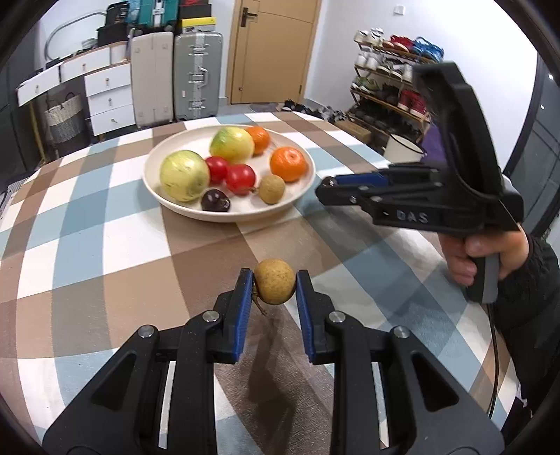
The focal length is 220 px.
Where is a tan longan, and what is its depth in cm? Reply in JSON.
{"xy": [274, 286], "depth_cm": 11.1}
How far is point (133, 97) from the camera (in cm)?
108.7
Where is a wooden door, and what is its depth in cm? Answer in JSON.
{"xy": [273, 49], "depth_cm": 179.3}
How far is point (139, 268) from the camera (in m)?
0.148
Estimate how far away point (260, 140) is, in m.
0.268
